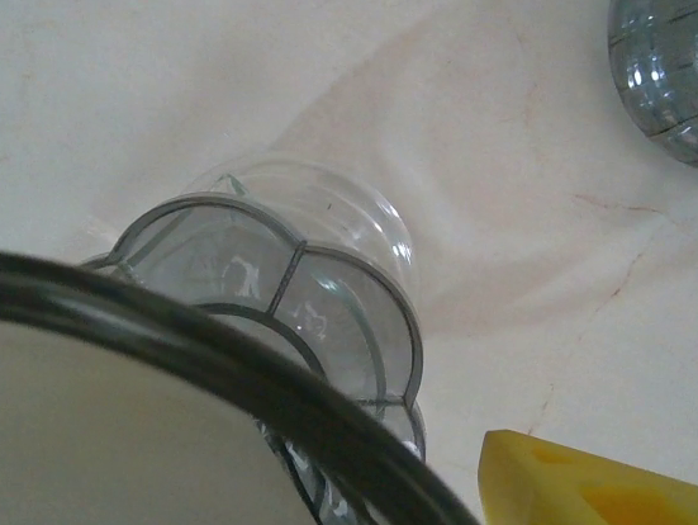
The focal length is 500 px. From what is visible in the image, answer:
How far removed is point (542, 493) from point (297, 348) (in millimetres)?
59

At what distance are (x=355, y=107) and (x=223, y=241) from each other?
107 mm

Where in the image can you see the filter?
(77, 464)

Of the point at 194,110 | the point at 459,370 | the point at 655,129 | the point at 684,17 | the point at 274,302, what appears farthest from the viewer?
the point at 459,370

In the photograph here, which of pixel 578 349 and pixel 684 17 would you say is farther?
pixel 578 349

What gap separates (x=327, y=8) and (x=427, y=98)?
5.0cm

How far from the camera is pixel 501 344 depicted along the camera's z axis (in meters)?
0.215

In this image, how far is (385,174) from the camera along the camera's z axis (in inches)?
7.84

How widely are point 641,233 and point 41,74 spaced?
24.8cm

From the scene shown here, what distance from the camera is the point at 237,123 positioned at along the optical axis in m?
0.197

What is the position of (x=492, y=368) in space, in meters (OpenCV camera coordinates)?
(0.062, 0.046, 0.218)

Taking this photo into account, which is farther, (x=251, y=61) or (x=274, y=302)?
(x=251, y=61)

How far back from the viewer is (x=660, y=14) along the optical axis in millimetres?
151

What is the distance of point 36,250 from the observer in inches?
8.44

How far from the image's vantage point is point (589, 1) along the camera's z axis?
18.1 cm

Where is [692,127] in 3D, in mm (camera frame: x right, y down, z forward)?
(108, -43, 161)

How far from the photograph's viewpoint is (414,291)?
211 millimetres

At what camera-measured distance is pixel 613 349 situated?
21.3 centimetres
